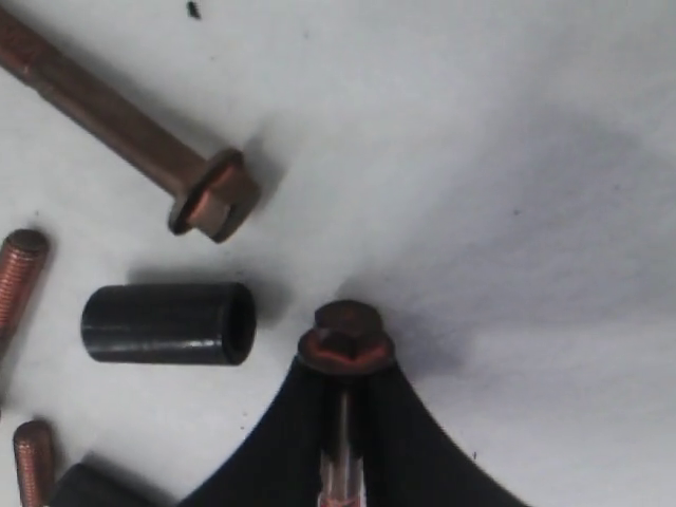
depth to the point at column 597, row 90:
9.1 cm
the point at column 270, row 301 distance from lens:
12.1 cm
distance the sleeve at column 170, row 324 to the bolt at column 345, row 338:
3.8 cm
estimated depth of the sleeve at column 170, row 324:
11.0 cm
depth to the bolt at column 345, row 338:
10.4 cm
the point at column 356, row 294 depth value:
11.5 cm
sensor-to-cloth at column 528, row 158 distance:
9.7 cm
